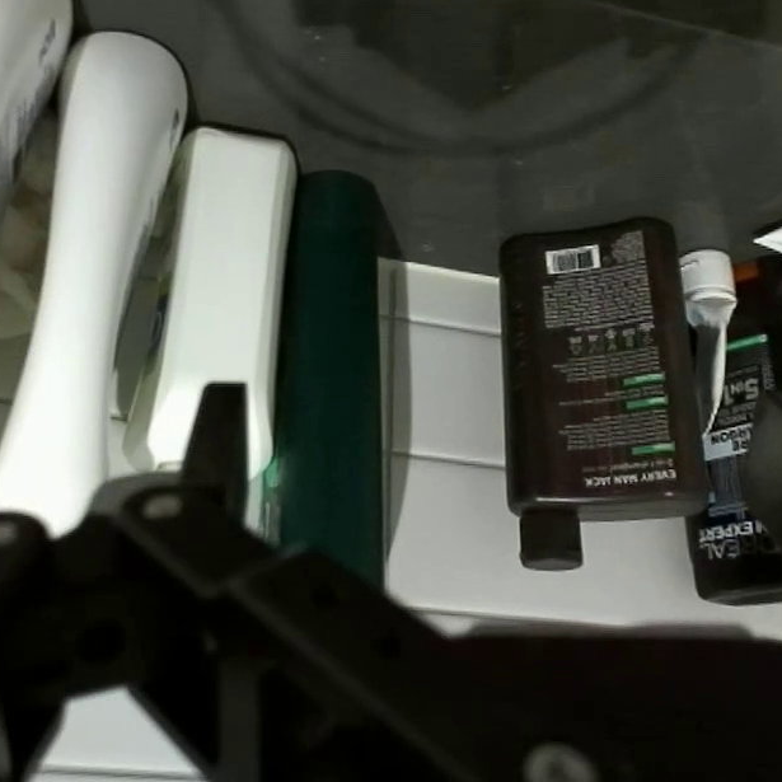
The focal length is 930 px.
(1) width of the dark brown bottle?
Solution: 3.3 in
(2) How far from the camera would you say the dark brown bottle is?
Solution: 16.5 in
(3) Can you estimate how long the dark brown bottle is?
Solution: 5.4 in
